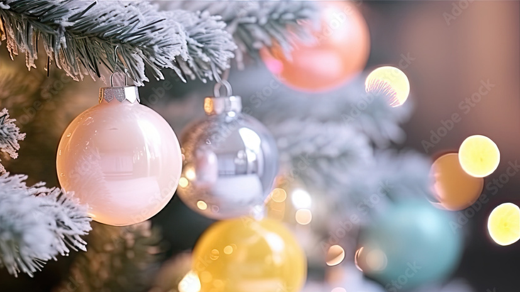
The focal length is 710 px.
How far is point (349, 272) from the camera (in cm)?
59.6
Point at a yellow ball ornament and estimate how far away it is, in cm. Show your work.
Position in the image: (248, 266)
Edges: (193, 271), (305, 261)
Apparent size = sqrt((305 - 193)**2 + (271 - 261)**2) = 112 px
True size ~ 6.4 cm
Distance = focal length * true size / apparent size = 710 * 6.4 / 112 = 40.6 cm
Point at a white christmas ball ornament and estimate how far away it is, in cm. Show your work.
Position in the image: (119, 158)
Edges: (105, 88), (132, 223)
Apparent size = sqrt((132 - 105)**2 + (223 - 88)**2) = 138 px
True size ~ 5.9 cm
Distance = focal length * true size / apparent size = 710 * 5.9 / 138 = 30.4 cm
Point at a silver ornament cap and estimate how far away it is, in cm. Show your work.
Position in the image: (119, 92)
Edges: (99, 91), (139, 95)
Apparent size = sqrt((139 - 99)**2 + (95 - 91)**2) = 40 px
True size ~ 1.8 cm
Distance = focal length * true size / apparent size = 710 * 1.8 / 40 = 31.9 cm
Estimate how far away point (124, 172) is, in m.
0.299
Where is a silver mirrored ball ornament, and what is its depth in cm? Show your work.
Position in the image: (226, 161)
Edges: (225, 217), (229, 97)
Apparent size = sqrt((229 - 225)**2 + (217 - 97)**2) = 120 px
True size ~ 6.4 cm
Distance = focal length * true size / apparent size = 710 * 6.4 / 120 = 37.9 cm
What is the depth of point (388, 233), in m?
0.499
